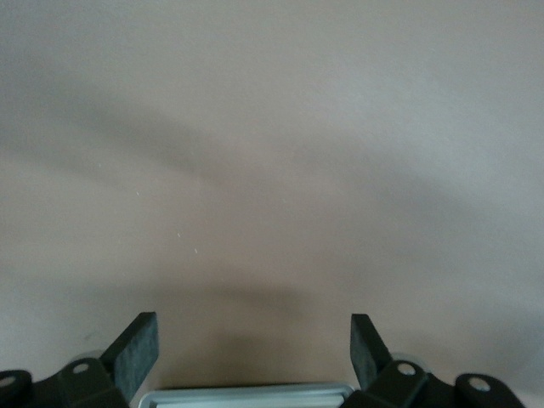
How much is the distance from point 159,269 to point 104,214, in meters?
about 0.083 meters
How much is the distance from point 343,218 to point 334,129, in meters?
about 0.098 meters
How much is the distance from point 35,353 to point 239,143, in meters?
about 0.358 meters
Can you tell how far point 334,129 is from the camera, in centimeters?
about 31.7 centimeters
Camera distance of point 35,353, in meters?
about 0.395 meters
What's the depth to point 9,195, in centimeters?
about 31.6 centimeters
